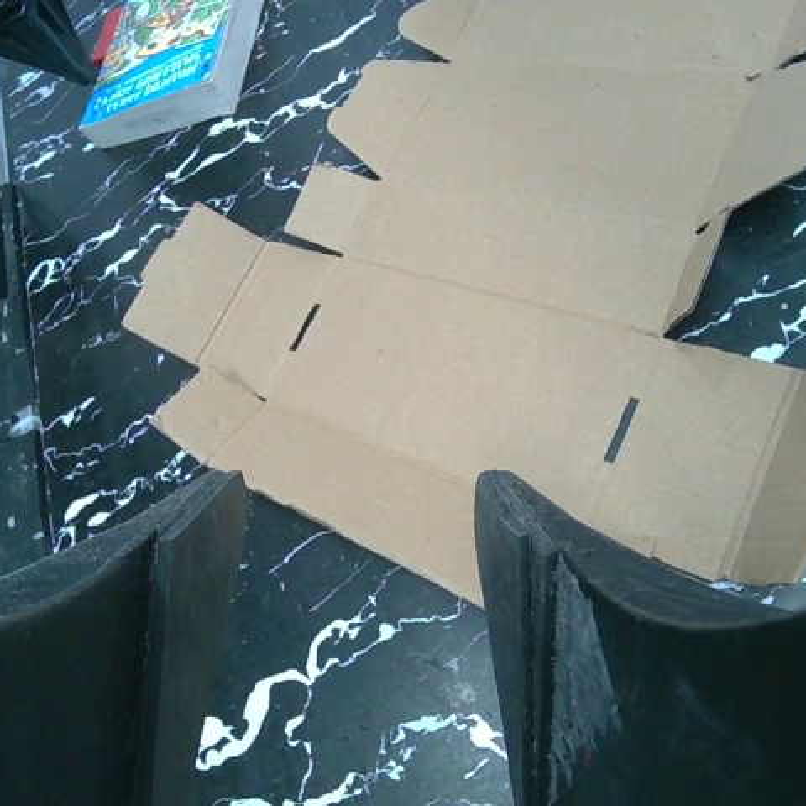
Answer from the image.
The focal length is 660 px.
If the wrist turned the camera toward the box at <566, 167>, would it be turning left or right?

right

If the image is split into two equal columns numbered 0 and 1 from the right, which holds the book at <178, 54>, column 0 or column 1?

column 1

